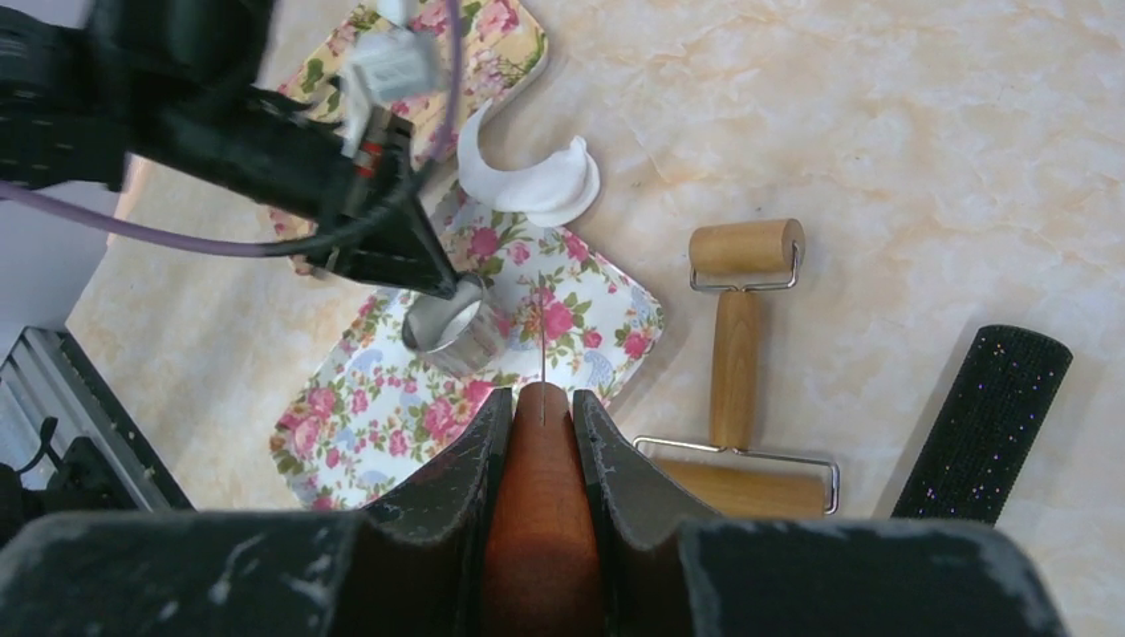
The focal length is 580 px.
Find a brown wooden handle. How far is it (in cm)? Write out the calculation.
Location: (739, 304)
Opposite edges: (730, 446), (740, 292)
Size in pixels = √((740 − 730)² + (446 − 292)²) = 154 px
Actual size ≈ 8.8 cm
Distance from the camera = focal length × actual size ÷ size in pixels = 580 × 8.8 ÷ 154 = 33.1 cm
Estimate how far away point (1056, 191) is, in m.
0.306
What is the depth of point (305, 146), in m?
0.330
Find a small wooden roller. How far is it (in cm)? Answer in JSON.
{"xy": [739, 248], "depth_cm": 32.9}
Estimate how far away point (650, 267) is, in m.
0.391
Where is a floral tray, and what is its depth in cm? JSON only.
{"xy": [381, 410], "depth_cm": 45.1}
